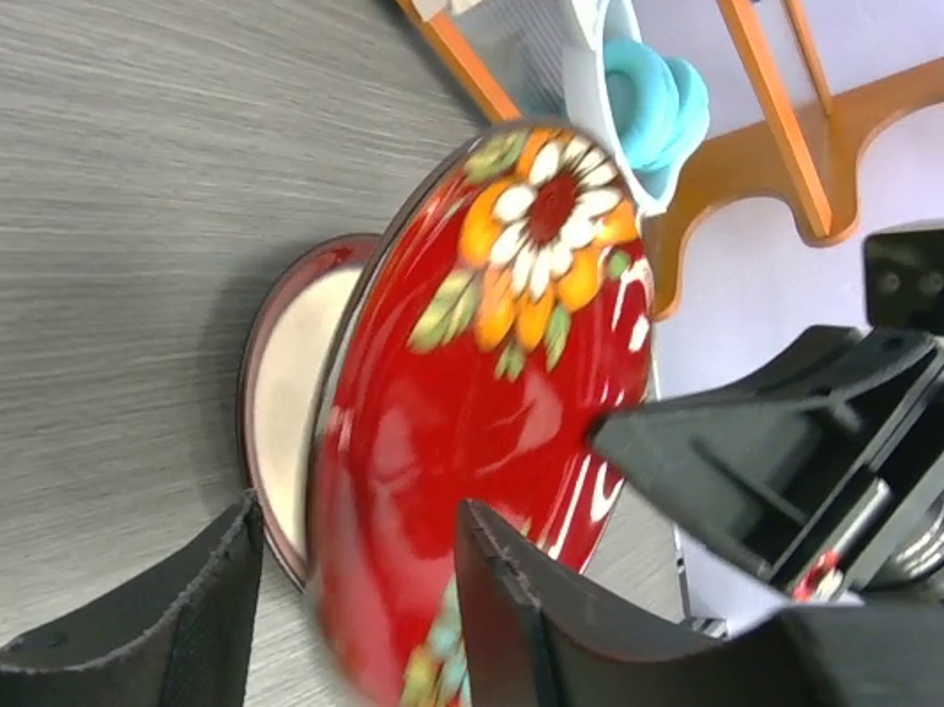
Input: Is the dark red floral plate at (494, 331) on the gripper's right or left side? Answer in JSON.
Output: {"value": "right"}
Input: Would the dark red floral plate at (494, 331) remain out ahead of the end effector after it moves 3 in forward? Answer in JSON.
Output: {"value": false}
